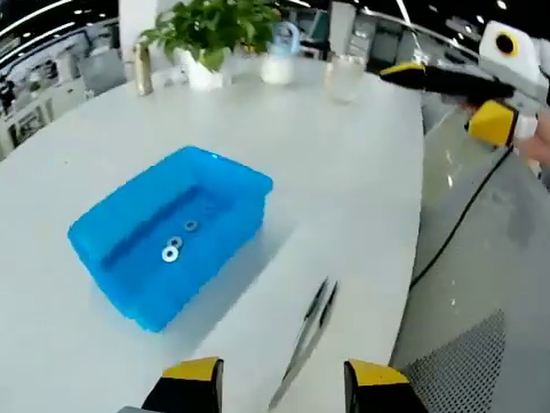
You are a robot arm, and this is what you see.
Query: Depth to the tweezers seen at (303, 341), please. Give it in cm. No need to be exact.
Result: 17 centimeters
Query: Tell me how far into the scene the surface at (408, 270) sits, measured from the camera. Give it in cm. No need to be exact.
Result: 22 centimeters
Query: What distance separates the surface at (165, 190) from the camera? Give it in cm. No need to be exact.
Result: 25 centimeters
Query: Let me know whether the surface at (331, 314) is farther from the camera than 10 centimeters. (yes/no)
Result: yes
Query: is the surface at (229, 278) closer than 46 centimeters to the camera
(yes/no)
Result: yes
